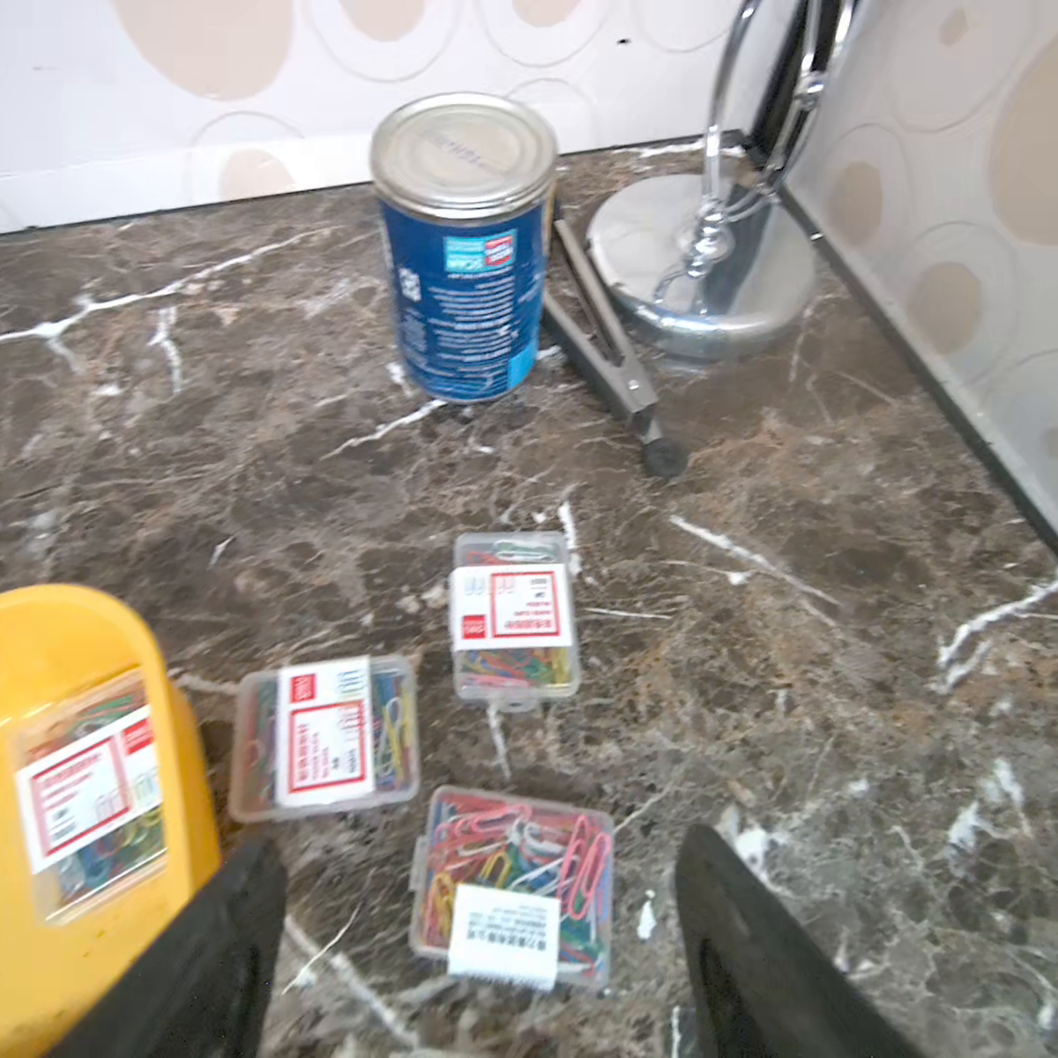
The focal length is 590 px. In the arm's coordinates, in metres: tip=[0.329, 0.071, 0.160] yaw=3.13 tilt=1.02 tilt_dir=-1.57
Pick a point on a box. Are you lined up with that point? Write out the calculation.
Box: at (511, 879)
Going straight down, the gripper lands at: (492, 896)
Gap right in the picture ~ 0.007 m
Gap up in the picture ~ 0.004 m
Picture right, in the arm's axes = (cos(yaw), sin(yaw)) = (cos(3.13), sin(3.13)) = (-1.000, 0.012)
Picture up, in the arm's axes = (-sin(yaw), cos(yaw)) = (-0.012, -1.000)
Move = gap right * picture right + gap up * picture up = 0.007 * (-1.000, 0.012) + 0.004 * (-0.012, -1.000) = (-0.007, -0.004) m
Goal = tip + move = (0.329, 0.071) + (-0.007, -0.004) = (0.322, 0.067) m
Distance to move = sqrt((-0.007)**2 + (-0.004)**2) = 0.008 m
Lined up (within 0.02 m)? 0.008 < 0.02, so yes
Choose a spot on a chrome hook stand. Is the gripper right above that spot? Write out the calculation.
Chrome hook stand: at (699, 276)
Going straight down, the gripper lands at: (492, 896)
Gap right in the picture ~ 0.127 m
Gap up in the picture ~ 0.305 m
Picture right, in the arm's axes = (cos(yaw), sin(yaw)) = (cos(3.13), sin(3.13)) = (-1.000, 0.012)
Picture up, in the arm's axes = (-sin(yaw), cos(yaw)) = (-0.012, -1.000)
Move = gap right * picture right + gap up * picture up = 0.127 * (-1.000, 0.012) + 0.305 * (-0.012, -1.000) = (-0.131, -0.303) m
Goal = tip + move = (0.329, 0.071) + (-0.131, -0.303) = (0.198, -0.232) m
Distance to move = sqrt((-0.131)**2 + (-0.303)**2) = 0.330 m
Lined up (within 0.02 m)? 0.330 >= 0.02, so no
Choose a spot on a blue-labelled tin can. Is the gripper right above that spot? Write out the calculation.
Blue-labelled tin can: at (466, 247)
Going straight down, the gripper lands at: (492, 896)
Gap right in the picture ~ -0.010 m
Gap up in the picture ~ 0.224 m
Picture right, in the arm's axes = (cos(yaw), sin(yaw)) = (cos(3.13), sin(3.13)) = (-1.000, 0.012)
Picture up, in the arm's axes = (-sin(yaw), cos(yaw)) = (-0.012, -1.000)
Move = gap right * picture right + gap up * picture up = -0.010 * (-1.000, 0.012) + 0.224 * (-0.012, -1.000) = (0.007, -0.224) m
Goal = tip + move = (0.329, 0.071) + (0.007, -0.224) = (0.336, -0.153) m
Distance to move = sqrt(0.007**2 + (-0.224)**2) = 0.224 m
Lined up (within 0.02 m)? 0.224 >= 0.02, so no
